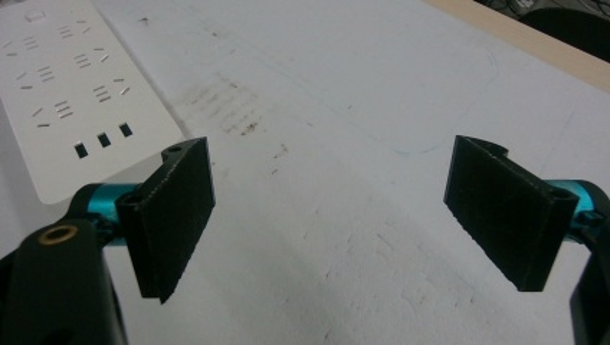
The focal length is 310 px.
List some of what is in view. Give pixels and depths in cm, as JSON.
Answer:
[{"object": "power strip", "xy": [68, 86], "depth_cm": 21.5}]

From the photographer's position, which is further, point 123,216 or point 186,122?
point 186,122

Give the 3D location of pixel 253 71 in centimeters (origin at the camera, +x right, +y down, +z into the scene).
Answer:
(-4.3, -8.9, 27.2)

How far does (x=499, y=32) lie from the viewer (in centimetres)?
32.0

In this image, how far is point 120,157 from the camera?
18.4 centimetres

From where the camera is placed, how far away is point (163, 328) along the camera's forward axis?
0.543 ft

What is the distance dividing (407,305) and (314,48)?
23.0 centimetres

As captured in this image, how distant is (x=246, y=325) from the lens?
0.551 feet

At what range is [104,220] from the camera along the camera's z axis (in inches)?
3.03

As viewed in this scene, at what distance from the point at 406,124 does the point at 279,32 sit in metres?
0.153

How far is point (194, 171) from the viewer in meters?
0.098

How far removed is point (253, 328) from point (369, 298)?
0.066m

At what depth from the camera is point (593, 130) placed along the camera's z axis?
10.10 inches

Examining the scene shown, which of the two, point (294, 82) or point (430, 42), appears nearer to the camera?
point (294, 82)

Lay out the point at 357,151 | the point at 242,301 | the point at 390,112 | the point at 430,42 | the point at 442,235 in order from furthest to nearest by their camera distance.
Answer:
the point at 430,42, the point at 390,112, the point at 357,151, the point at 442,235, the point at 242,301

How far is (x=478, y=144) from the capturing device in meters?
0.096

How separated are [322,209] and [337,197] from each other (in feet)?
0.043

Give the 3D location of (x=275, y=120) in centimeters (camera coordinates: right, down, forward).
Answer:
(-2.2, -4.2, 24.4)
